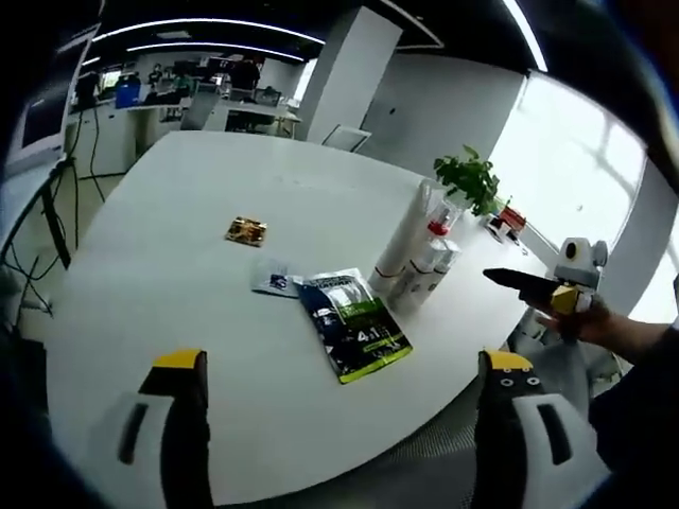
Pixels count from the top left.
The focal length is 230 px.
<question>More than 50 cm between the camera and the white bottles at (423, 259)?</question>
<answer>No</answer>
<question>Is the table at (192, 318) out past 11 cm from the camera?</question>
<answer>Yes</answer>
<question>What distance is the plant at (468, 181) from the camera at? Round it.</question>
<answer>89 cm</answer>
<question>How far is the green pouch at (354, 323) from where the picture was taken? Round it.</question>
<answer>28 cm</answer>
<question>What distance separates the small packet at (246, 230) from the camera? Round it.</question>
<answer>35 cm</answer>
